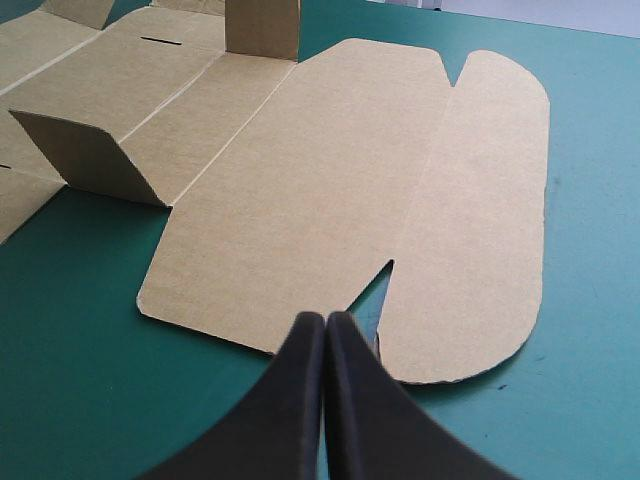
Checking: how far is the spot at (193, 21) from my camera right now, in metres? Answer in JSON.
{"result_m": 0.677}

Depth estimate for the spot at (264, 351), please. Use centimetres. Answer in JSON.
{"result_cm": 30.0}

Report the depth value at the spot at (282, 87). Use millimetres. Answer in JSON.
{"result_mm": 543}

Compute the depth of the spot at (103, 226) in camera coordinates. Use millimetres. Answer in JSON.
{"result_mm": 383}

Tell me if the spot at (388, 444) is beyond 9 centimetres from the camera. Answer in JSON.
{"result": false}

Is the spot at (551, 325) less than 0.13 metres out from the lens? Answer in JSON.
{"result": false}

